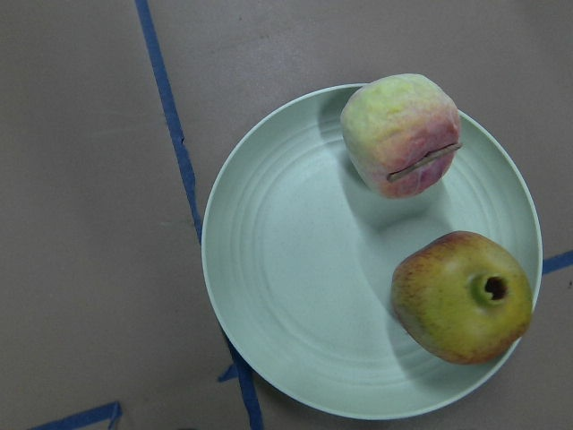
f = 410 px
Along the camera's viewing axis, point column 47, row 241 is thirty-two centimetres out.
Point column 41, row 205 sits thirty-two centimetres from the camera.
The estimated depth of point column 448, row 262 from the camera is twenty-three centimetres.
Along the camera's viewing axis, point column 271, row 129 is thirty centimetres out.
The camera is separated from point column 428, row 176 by twenty-six centimetres.
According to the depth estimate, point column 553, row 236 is thirty centimetres from the camera.
